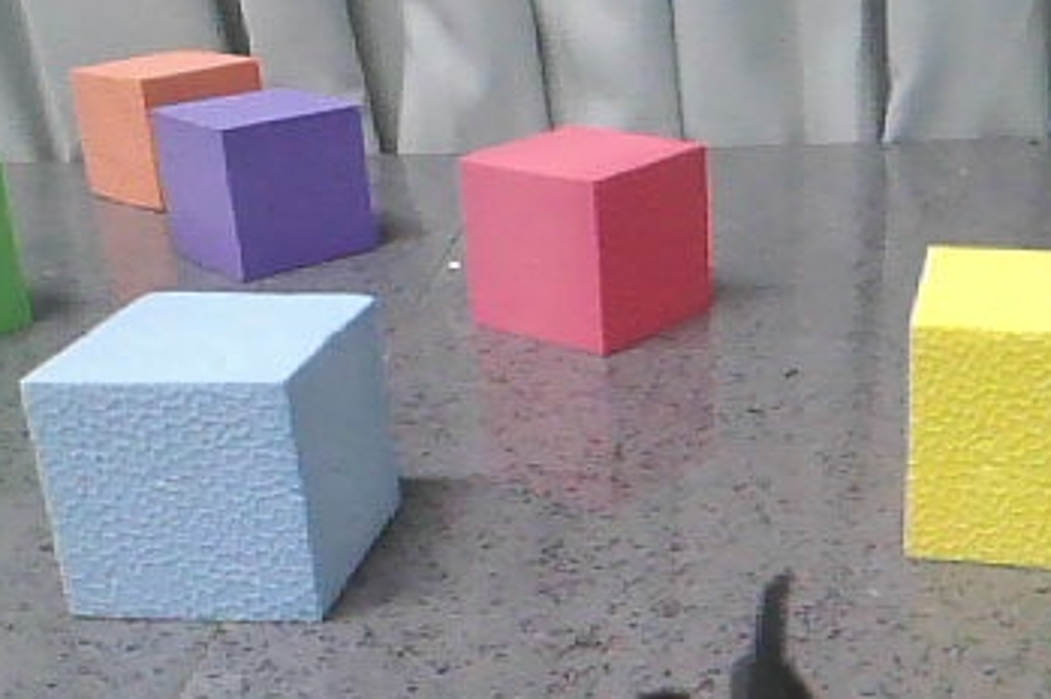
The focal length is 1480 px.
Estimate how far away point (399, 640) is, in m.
0.330
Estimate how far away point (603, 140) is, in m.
0.520
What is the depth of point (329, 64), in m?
0.758
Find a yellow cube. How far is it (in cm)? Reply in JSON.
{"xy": [1046, 354], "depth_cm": 32.7}
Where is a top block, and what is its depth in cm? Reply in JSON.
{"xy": [591, 248], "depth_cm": 47.6}
